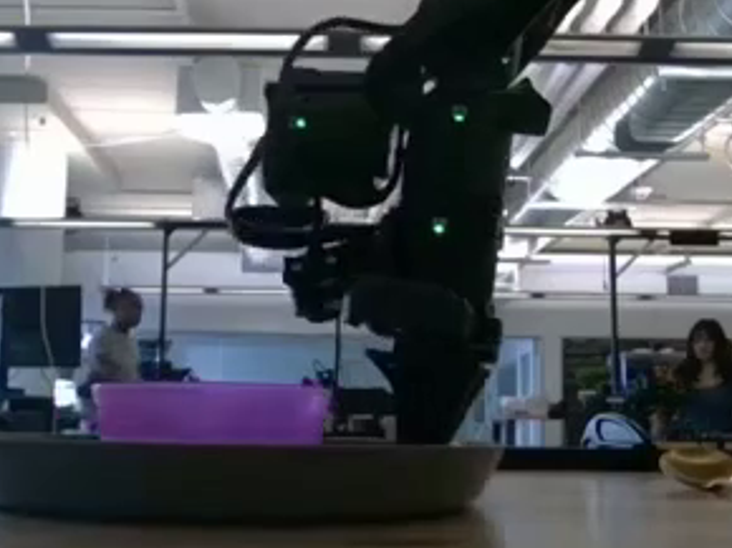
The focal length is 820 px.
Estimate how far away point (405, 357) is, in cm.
42.0
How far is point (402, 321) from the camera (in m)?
0.364
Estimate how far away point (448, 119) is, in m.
0.431
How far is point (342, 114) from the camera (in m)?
0.443
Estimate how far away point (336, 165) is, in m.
0.448
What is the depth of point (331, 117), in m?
0.444
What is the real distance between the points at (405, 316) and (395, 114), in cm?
15.1
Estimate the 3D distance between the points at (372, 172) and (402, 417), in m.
0.137
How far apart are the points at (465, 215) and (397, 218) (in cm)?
3.6
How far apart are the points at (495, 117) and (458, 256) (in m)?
0.077
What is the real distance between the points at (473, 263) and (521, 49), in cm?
12.4
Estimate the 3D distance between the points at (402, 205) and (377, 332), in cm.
10.5
